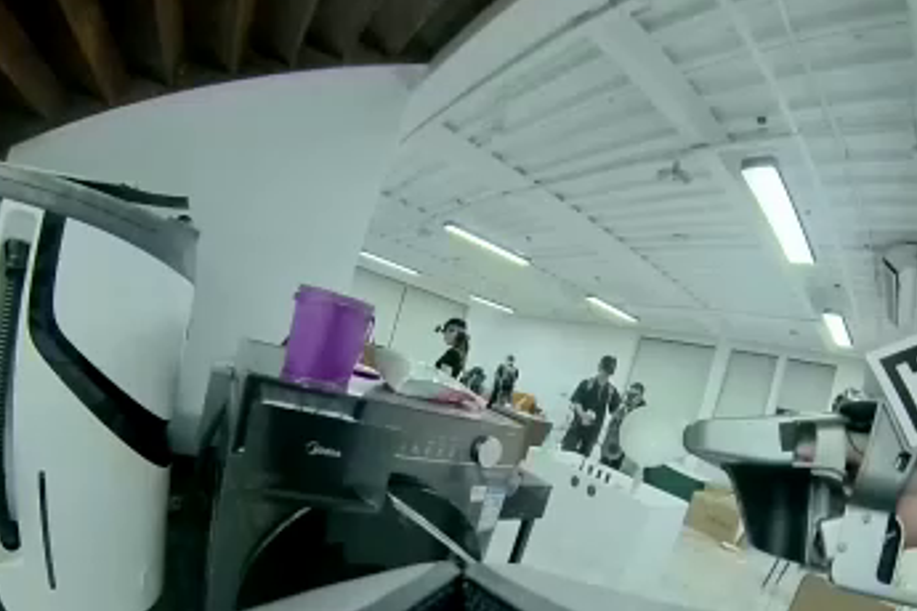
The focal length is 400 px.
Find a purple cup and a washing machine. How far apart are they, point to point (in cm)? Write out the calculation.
Purple cup: pixel (330, 330), depth ≈ 72.3 cm
Washing machine: pixel (354, 479), depth ≈ 52.6 cm
Offset across the image ≈ 23.8 cm
Depth offset = 72.3 - 52.6 = 19.7 cm
Straight-line distance = √(offset across the image² + depth offset²) = √(23.8² + 19.7²) = 30.9 cm
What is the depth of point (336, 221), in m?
2.07
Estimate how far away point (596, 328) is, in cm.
613.8
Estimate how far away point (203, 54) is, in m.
1.33
